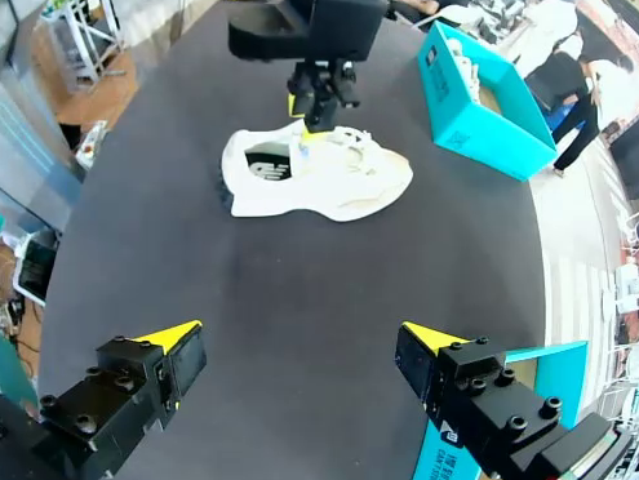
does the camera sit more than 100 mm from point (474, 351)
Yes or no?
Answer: no
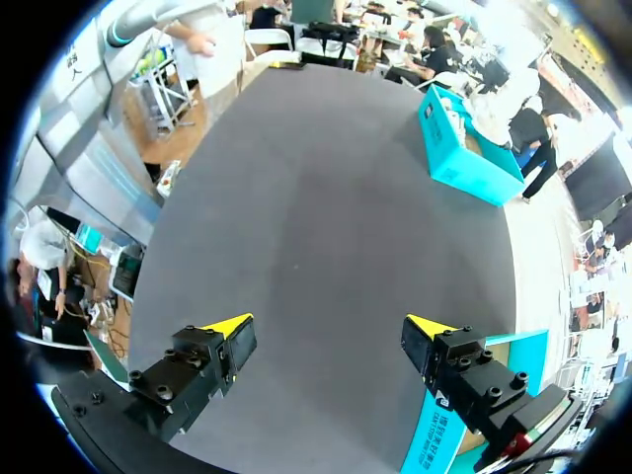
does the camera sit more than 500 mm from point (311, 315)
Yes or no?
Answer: no
